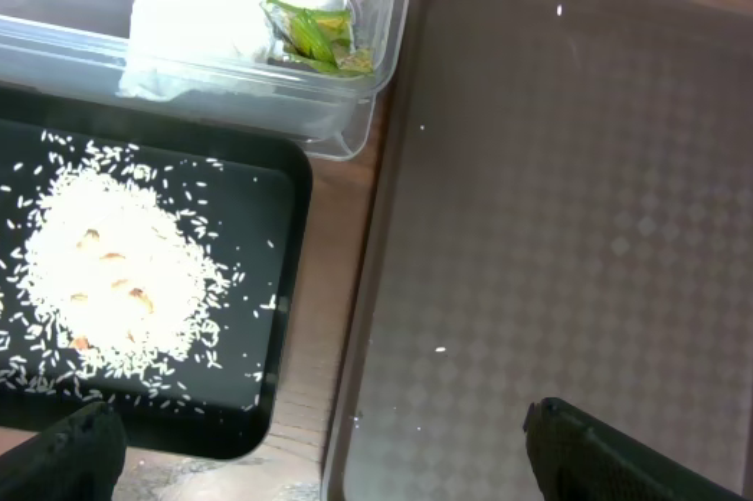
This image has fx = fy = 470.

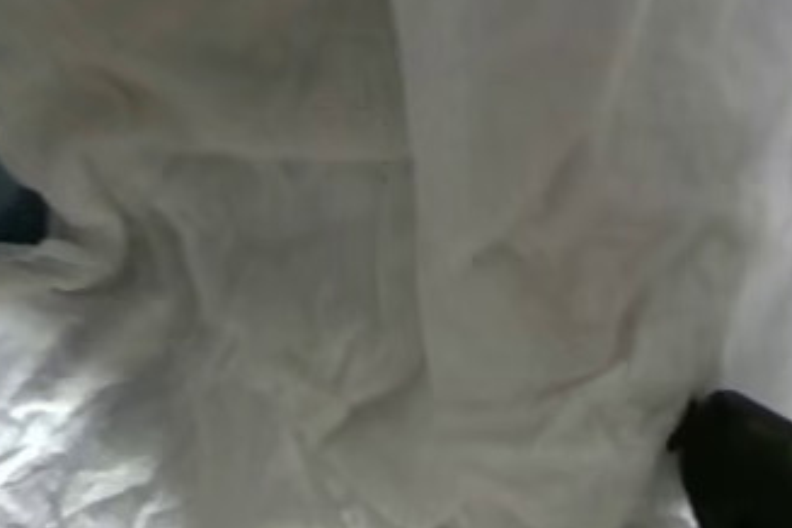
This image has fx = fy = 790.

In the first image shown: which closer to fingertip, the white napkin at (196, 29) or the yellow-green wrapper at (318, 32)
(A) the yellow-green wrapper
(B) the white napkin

A

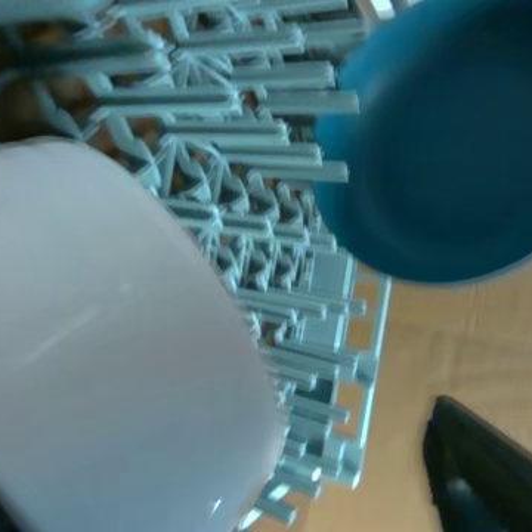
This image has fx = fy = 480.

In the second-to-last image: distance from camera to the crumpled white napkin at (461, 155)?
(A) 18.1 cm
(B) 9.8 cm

B

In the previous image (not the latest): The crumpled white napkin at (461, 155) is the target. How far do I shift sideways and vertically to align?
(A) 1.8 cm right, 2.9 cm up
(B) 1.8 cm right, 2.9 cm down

A

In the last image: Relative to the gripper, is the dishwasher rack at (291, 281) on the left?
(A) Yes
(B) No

B

